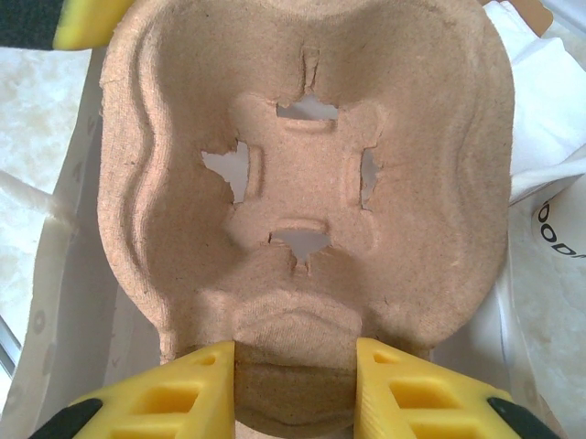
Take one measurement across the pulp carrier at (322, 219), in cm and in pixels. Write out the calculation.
Physical span ≈ 10.1 cm
Edge pixels: (98, 219), (506, 219)
Span in pixels = 506 − 98 = 408 px
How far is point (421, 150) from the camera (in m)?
0.10
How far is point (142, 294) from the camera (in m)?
0.09
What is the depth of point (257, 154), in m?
0.13
